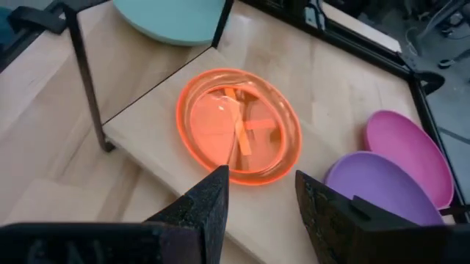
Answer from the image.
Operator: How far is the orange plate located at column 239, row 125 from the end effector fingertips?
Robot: Roughly 186 millimetres.
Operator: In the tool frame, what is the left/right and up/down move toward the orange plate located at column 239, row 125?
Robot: Left: 7 millimetres, down: 38 millimetres.
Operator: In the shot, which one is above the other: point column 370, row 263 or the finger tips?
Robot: The finger tips.
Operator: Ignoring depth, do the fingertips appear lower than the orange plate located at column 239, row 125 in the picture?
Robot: Yes.
